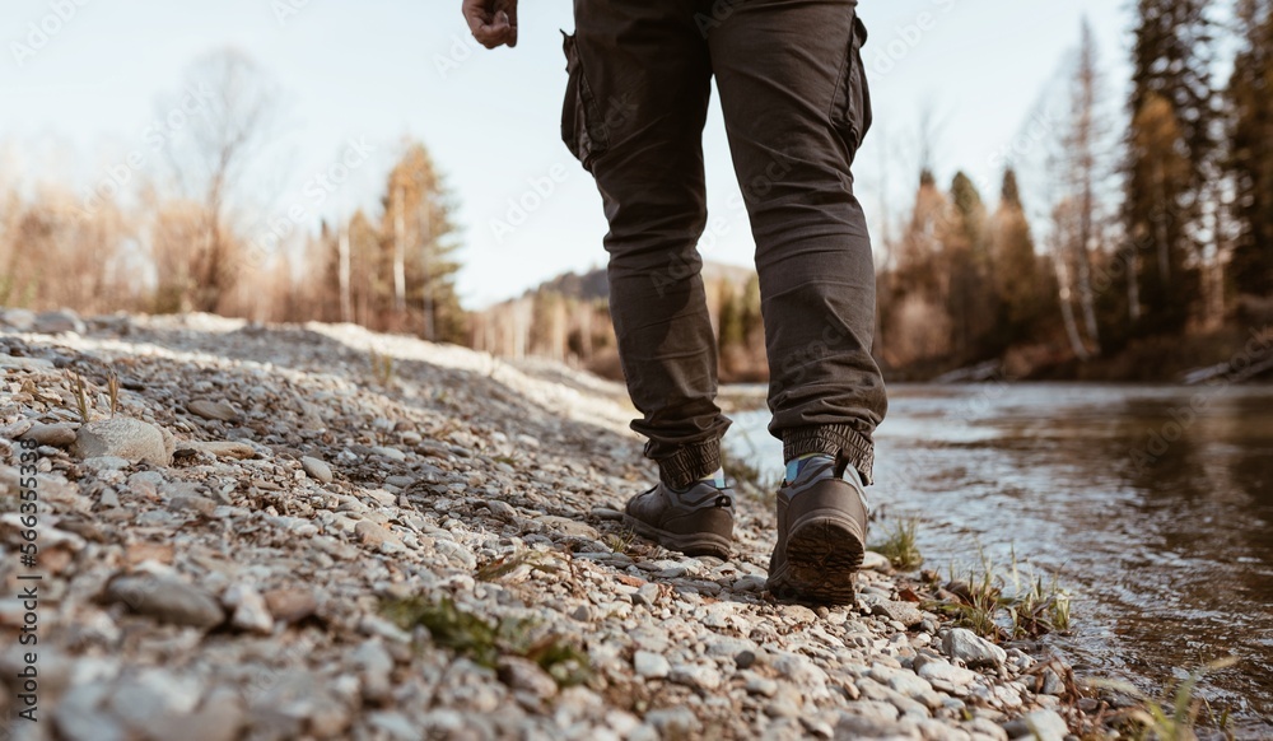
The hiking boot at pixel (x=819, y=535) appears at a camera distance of 0.886m.
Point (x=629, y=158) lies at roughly 1.106m from the camera.
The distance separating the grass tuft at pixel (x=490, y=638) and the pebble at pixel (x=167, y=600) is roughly 0.232m.
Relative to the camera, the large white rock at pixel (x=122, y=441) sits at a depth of 0.975m.
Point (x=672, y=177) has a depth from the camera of 1.120m.
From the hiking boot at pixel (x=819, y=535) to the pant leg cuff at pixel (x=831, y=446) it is 0.093m.
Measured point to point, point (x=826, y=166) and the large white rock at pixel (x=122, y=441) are 0.828m apart.
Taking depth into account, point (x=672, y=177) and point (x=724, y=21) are 0.200m apart.
